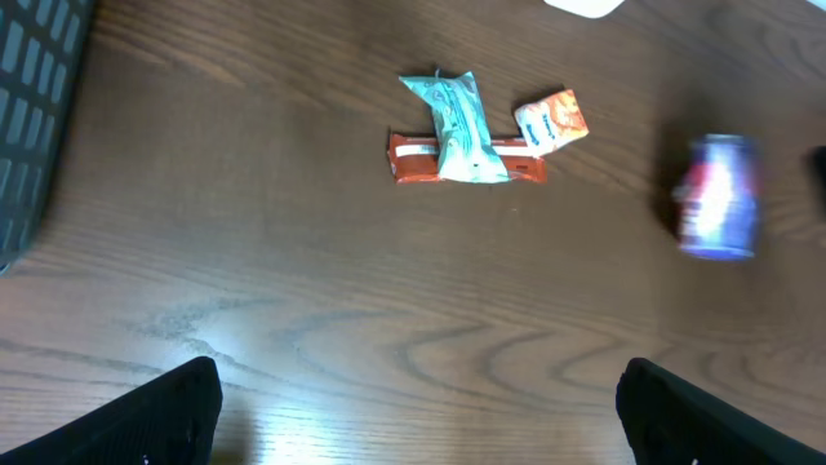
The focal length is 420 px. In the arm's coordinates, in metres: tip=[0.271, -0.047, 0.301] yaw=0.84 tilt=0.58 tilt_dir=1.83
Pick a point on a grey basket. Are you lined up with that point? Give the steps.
Grey basket: pixel (44, 25)
Going straight down, the gripper lands at: (299, 273)
Offset right in the picture ≈ -0.163 m
Offset up in the picture ≈ 0.162 m
Picture right, in the arm's axes = (cos(yaw), sin(yaw)) = (cos(0.84), sin(0.84)) = (0.667, 0.745)
Picture up, in the arm's axes = (-sin(yaw), cos(yaw)) = (-0.745, 0.667)
Move = offset right * picture right + offset up * picture up = -0.163 * (0.667, 0.745) + 0.162 * (-0.745, 0.667) = (-0.229, -0.013) m
New position = tip + move = (0.271, -0.047) + (-0.229, -0.013) = (0.042, -0.060) m
Length of the move = sqrt((-0.229)^2 + (-0.013)^2) = 0.229 m
Lined up (within 0.02 m)? 0.229 >= 0.02, so no
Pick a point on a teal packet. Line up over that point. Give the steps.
Teal packet: pixel (471, 163)
Going straight down, the gripper lands at: (299, 273)
Offset right in the picture ≈ 0.143 m
Offset up in the picture ≈ 0.103 m
Picture right, in the arm's axes = (cos(yaw), sin(yaw)) = (cos(0.84), sin(0.84)) = (0.667, 0.745)
Picture up, in the arm's axes = (-sin(yaw), cos(yaw)) = (-0.745, 0.667)
Move = offset right * picture right + offset up * picture up = 0.143 * (0.667, 0.745) + 0.103 * (-0.745, 0.667) = (0.019, 0.175) m
New position = tip + move = (0.271, -0.047) + (0.019, 0.175) = (0.290, 0.128) m
Length of the move = sqrt(0.019^2 + 0.175^2) = 0.176 m
Lined up before the move (within 0.02 m)? 0.176 >= 0.02, so no
